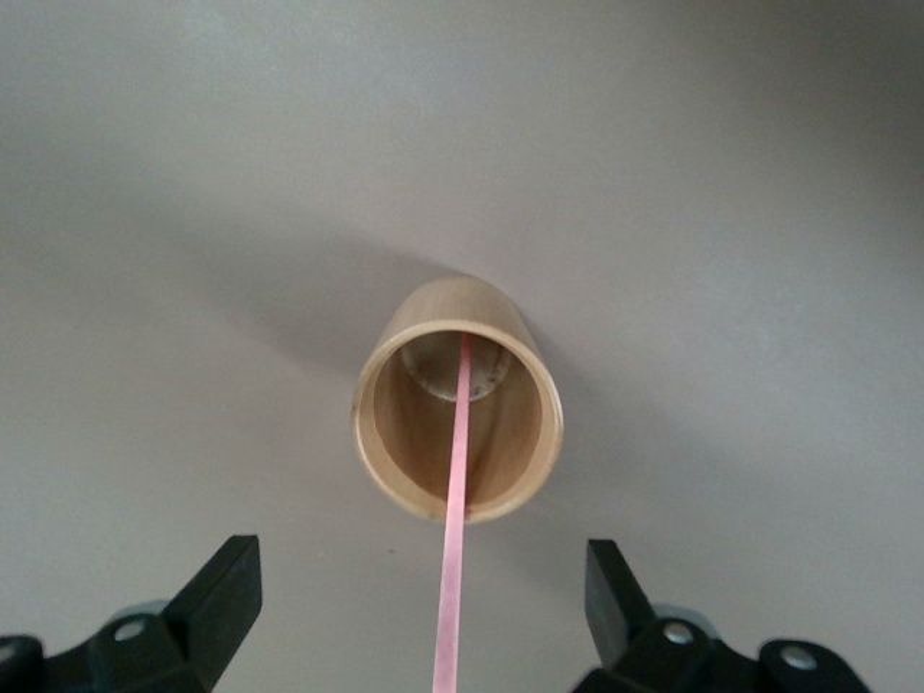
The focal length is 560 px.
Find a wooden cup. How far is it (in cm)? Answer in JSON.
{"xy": [406, 390], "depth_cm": 29.8}
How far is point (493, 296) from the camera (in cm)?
27.8
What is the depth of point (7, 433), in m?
0.343
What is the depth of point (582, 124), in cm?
29.8
